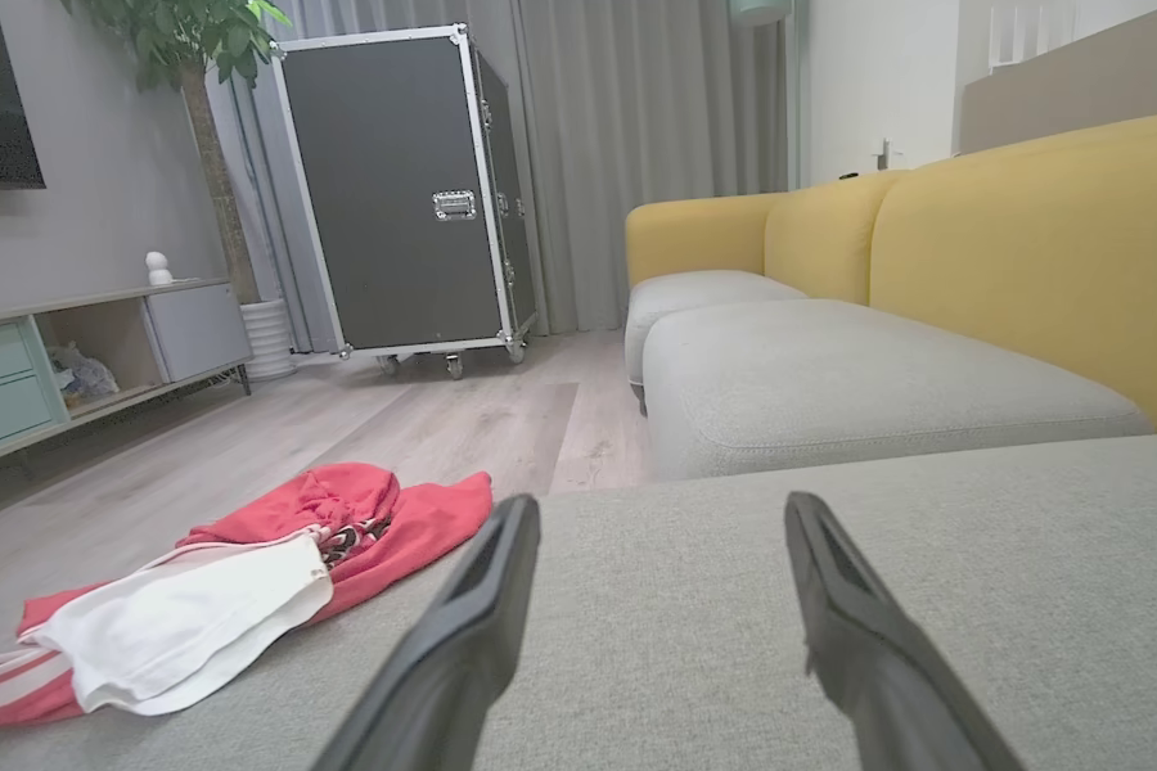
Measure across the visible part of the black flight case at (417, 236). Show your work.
Actual size ≈ 119.6 cm
Edge pixels: (383, 31), (437, 354)
Apparent size = √((437 - 383)² + (354 - 31)²) = 327 px
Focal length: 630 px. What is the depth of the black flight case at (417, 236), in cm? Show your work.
Depth = focal length × actual size / apparent size = 630 × 119.6 / 327 = 230.4 cm
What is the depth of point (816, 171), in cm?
301.0
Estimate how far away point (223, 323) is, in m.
2.52
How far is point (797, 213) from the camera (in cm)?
228.9
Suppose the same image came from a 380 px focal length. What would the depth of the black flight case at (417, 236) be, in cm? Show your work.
Depth = focal length × actual size / apparent size = 380 × 119.6 / 327 = 139.0 cm
